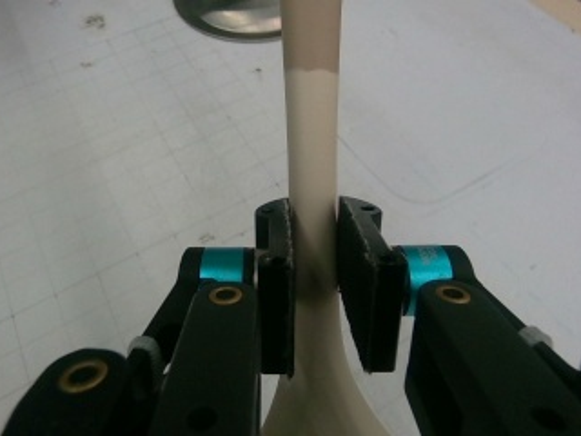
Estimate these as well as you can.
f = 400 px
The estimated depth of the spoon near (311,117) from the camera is 4 inches.
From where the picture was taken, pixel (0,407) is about 7 inches away.
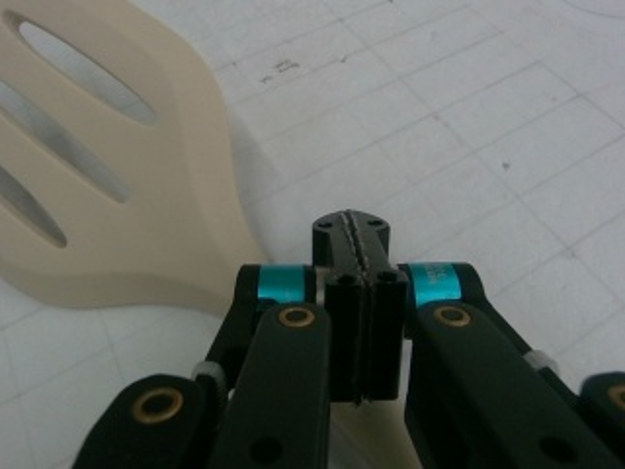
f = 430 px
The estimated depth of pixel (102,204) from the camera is 4 inches.
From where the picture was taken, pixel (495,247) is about 5 inches away.
